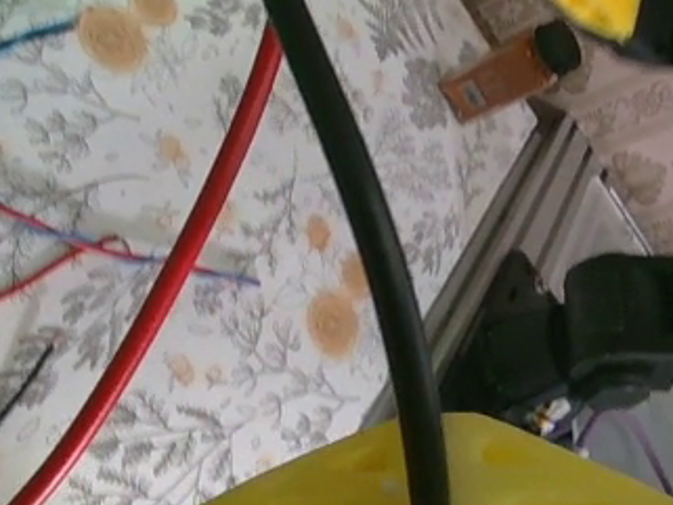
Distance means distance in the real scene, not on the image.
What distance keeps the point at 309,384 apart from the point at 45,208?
17.0cm

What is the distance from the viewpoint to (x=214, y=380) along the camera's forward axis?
42.8 cm

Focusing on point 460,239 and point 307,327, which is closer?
point 307,327

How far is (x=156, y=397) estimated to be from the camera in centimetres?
40.3

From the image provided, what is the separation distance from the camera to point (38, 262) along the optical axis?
1.250 feet

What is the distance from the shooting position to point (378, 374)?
508 millimetres

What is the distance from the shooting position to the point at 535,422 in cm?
60.3

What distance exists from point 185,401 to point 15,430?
81mm

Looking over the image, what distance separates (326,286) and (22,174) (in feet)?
0.61

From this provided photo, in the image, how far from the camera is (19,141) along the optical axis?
389 millimetres

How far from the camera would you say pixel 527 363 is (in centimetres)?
53.2

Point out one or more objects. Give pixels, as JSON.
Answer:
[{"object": "red cable", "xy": [196, 265]}, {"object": "black cable", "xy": [353, 181]}]

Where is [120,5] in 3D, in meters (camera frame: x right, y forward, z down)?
(-0.118, 0.449, -0.136)

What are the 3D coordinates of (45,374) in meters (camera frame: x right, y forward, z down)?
(-0.124, 0.371, 0.051)

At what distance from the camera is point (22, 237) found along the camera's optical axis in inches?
14.92

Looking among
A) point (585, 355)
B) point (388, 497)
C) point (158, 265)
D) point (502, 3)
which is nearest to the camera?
point (388, 497)

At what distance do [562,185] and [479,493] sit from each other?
0.69 m

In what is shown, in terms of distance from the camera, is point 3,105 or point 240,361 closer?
point 3,105
